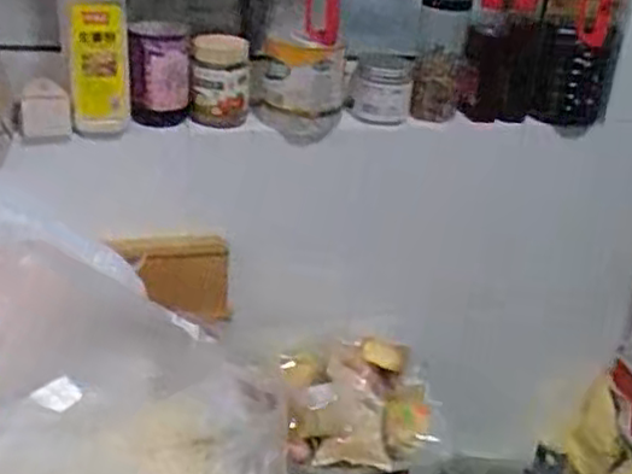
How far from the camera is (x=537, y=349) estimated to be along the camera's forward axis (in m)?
1.49

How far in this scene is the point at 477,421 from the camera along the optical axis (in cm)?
155.3

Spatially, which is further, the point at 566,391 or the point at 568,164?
the point at 566,391

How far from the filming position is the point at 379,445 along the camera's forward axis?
3.586 feet

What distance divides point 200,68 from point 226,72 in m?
0.03

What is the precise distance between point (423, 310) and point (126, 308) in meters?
0.68

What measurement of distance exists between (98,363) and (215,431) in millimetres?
145

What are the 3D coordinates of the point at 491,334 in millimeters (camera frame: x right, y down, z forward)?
(332, 184, 1483)

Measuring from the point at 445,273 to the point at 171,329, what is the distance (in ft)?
2.08

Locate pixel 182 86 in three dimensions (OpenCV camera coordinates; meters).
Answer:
(-0.171, -0.194, 1.023)

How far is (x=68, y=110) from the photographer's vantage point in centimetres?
98.5

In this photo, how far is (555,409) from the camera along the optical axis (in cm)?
151.1

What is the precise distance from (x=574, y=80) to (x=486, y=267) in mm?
411

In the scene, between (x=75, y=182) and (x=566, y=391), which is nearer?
(x=75, y=182)

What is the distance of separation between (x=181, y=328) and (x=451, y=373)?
75.9 centimetres

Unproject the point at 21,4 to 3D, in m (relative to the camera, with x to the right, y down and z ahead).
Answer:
(-0.374, -0.297, 1.021)

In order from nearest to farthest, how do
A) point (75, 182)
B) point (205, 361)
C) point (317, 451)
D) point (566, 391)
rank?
point (205, 361)
point (317, 451)
point (75, 182)
point (566, 391)

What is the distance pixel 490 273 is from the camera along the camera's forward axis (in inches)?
55.27

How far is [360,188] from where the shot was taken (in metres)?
1.20

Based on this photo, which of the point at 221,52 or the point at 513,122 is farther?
the point at 513,122

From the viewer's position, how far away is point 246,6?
50.78 inches

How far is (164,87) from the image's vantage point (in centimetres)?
100.4

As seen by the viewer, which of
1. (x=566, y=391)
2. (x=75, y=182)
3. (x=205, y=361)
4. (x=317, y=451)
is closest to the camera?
(x=205, y=361)
